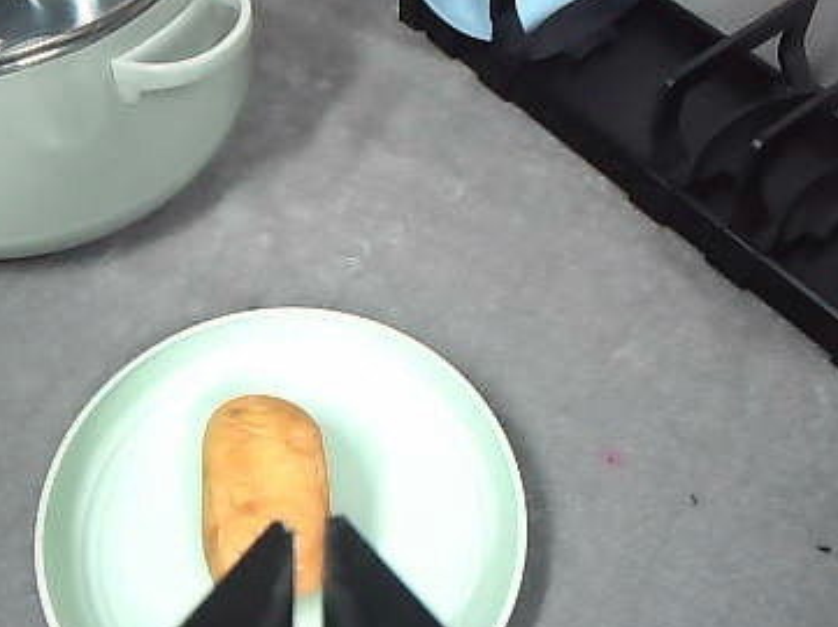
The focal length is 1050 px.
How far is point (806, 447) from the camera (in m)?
0.464
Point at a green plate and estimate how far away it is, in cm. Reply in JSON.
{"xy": [421, 467], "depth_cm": 45.9}
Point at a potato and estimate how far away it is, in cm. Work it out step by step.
Pixel: (263, 444)
Opposite edges: (203, 494), (328, 494)
Apparent size = 328 - 203 = 125 px
Actual size: about 4.9 cm
Depth = focal length * actual size / apparent size = 1050 * 4.9 / 125 = 41.2 cm
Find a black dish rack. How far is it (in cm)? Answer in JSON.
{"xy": [799, 200], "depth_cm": 51.0}
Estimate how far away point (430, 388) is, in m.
0.470
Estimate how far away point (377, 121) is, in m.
0.591
